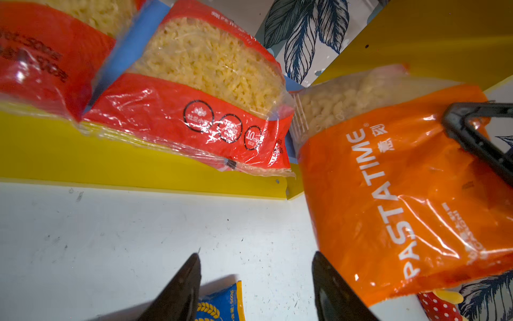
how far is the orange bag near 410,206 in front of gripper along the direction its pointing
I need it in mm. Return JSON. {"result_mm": 49}
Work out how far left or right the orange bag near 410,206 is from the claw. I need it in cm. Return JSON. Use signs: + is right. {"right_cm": 12.3}
